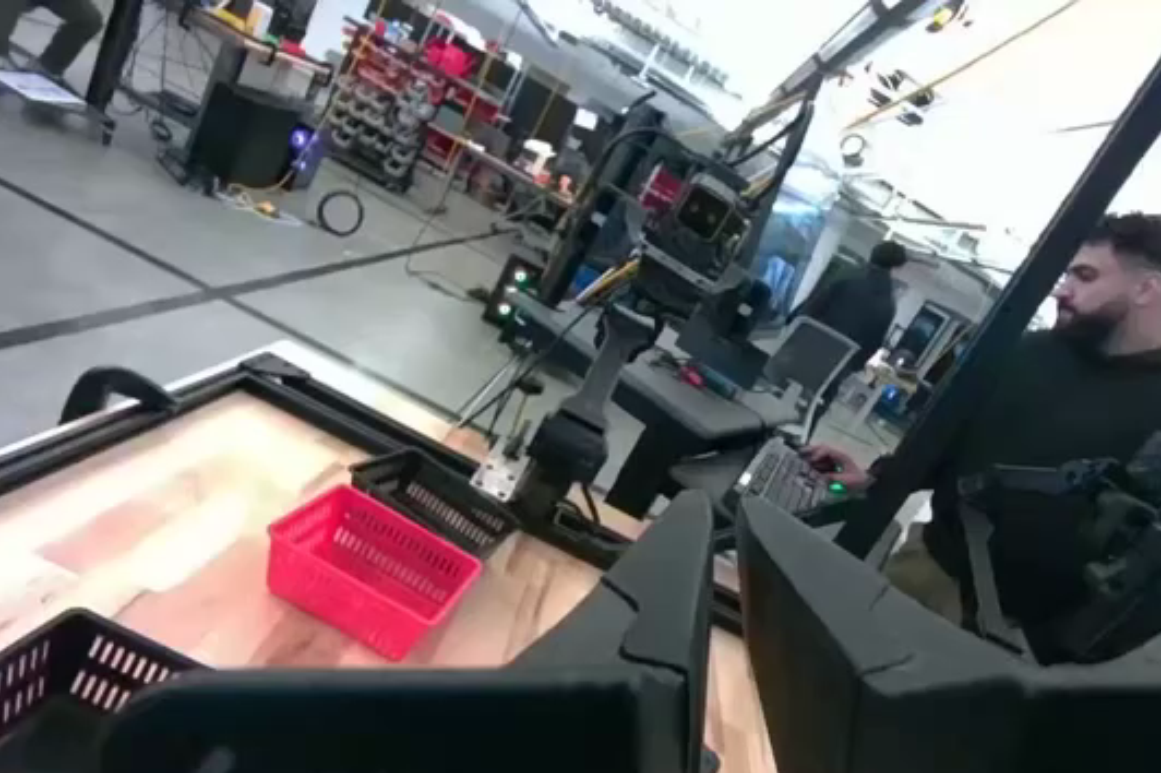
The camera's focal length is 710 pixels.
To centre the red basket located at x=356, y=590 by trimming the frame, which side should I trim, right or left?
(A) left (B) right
B
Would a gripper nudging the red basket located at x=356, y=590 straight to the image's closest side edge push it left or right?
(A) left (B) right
A
